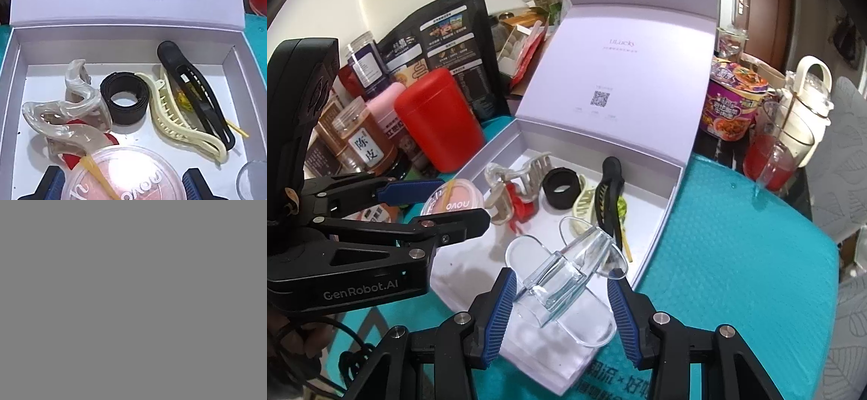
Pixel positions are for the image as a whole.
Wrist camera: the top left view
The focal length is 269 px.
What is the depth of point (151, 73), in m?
0.270
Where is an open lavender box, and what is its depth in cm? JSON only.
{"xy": [0, 112], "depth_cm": 19.5}
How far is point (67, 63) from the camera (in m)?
0.269
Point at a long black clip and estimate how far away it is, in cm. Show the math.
Pixel: (191, 86)
Edges: (188, 101), (210, 86)
Apparent size = √((210 − 188)² + (101 − 86)²) = 27 px
Real size ≈ 2.3 cm
Depth = focal length × real size ÷ apparent size = 269 × 2.3 ÷ 27 = 22.9 cm
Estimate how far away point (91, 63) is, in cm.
27.1
